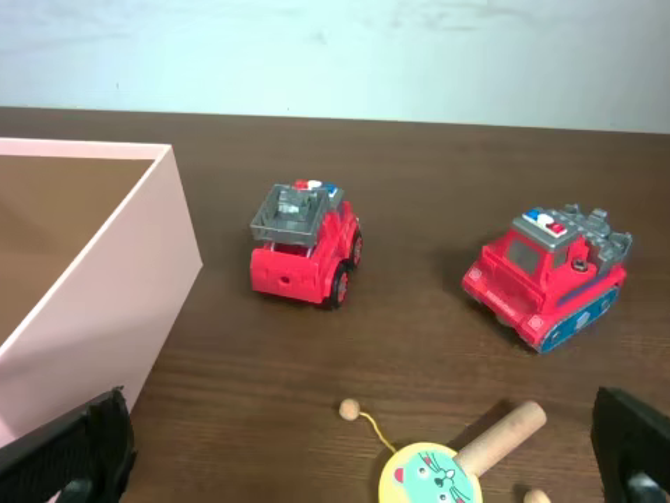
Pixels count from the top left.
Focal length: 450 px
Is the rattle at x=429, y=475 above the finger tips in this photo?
no

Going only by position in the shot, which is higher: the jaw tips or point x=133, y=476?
the jaw tips

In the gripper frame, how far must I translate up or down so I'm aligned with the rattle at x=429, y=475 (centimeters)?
down by 12 centimeters

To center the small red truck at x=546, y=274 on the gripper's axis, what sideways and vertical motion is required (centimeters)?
right by 12 centimeters and down by 5 centimeters

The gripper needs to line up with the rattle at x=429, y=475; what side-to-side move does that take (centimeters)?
right by 4 centimeters

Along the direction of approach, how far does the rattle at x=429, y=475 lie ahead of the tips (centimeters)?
8 centimeters

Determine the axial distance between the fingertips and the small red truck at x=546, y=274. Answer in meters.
0.17 meters

